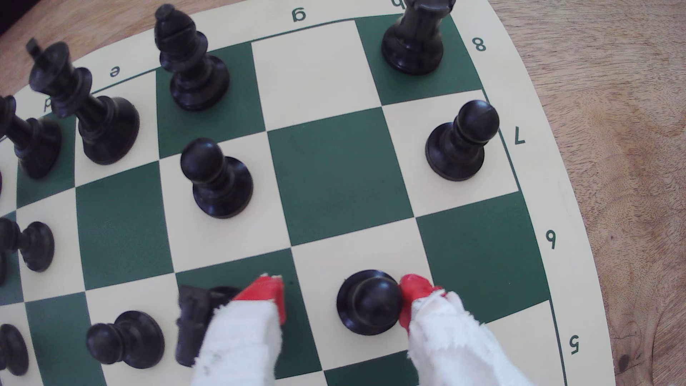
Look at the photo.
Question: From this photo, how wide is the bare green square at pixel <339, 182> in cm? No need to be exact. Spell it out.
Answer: four centimetres

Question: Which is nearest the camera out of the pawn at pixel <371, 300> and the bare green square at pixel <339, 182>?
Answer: the pawn

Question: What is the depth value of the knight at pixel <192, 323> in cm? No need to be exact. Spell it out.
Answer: ten centimetres

